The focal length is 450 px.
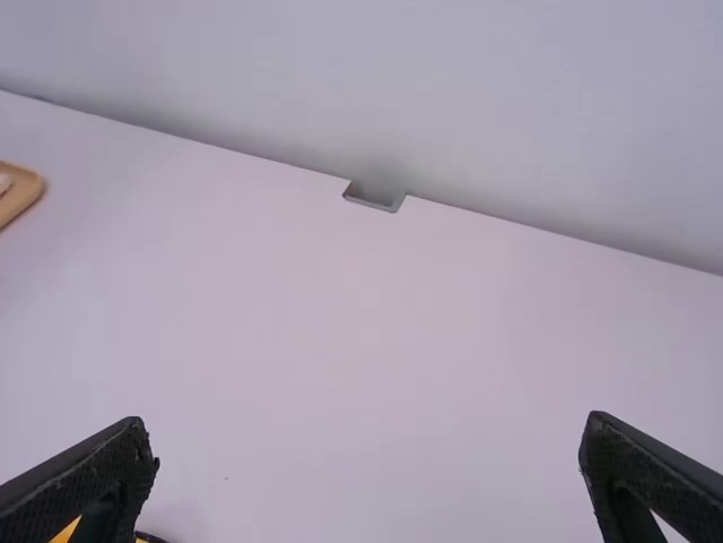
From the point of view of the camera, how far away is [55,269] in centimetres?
44.3

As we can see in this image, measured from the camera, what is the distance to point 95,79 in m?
0.59

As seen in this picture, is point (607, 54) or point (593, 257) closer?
point (607, 54)

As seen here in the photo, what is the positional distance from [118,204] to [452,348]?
1.312ft

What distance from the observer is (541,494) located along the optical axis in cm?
29.5

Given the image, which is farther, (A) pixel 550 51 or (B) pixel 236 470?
(A) pixel 550 51

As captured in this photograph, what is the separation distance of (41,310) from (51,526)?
43.0cm

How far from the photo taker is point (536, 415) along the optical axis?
0.33 m

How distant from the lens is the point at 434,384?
0.35 meters

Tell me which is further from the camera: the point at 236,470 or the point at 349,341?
the point at 349,341

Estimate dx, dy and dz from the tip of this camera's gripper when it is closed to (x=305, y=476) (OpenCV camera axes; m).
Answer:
(-0.041, 0.106, 0.216)

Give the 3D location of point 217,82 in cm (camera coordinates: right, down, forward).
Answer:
(-16.7, -22.4, 50.6)

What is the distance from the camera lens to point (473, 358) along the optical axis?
1.179 feet

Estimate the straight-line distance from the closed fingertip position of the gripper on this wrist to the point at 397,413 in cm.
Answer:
25.1

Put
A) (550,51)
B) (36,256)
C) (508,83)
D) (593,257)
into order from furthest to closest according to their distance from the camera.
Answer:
(36,256) → (593,257) → (508,83) → (550,51)

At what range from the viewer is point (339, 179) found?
0.50 m

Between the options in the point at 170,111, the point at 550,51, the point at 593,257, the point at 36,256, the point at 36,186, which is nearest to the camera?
the point at 550,51

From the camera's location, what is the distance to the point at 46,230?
47.8 centimetres

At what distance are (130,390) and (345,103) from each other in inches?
13.19

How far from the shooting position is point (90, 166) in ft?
1.78

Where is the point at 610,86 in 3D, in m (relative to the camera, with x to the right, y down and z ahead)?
(0.192, -0.148, 0.341)

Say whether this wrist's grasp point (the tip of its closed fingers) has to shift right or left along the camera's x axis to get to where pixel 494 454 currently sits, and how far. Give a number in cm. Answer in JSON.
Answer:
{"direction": "right", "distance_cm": 9.2}

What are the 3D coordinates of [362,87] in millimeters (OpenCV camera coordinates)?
(-1, -185, 434)

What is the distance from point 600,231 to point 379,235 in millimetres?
221

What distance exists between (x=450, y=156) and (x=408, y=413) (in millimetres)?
259

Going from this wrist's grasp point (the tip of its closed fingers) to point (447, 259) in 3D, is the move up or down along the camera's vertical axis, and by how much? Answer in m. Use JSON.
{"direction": "up", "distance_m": 0.051}

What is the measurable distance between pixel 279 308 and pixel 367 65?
240mm
